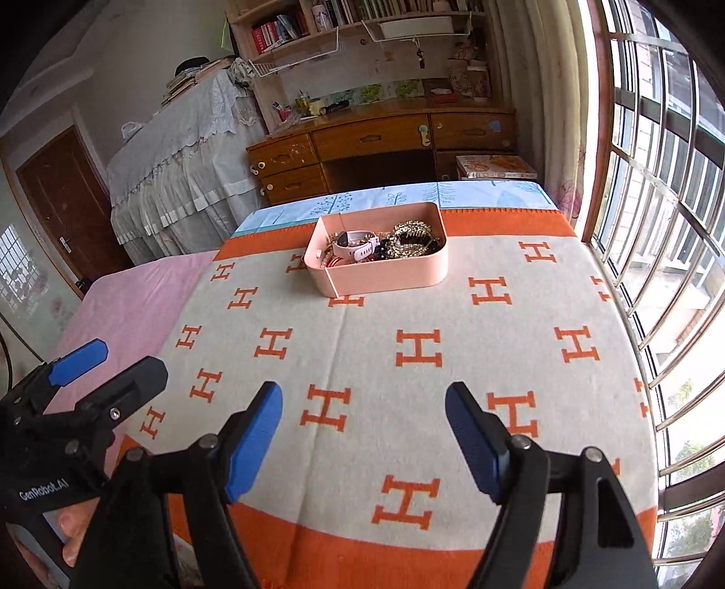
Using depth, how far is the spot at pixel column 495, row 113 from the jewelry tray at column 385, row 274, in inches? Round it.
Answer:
approximately 37 inches
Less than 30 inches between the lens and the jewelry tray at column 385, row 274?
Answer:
yes
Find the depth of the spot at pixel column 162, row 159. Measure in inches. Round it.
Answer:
approximately 44 inches
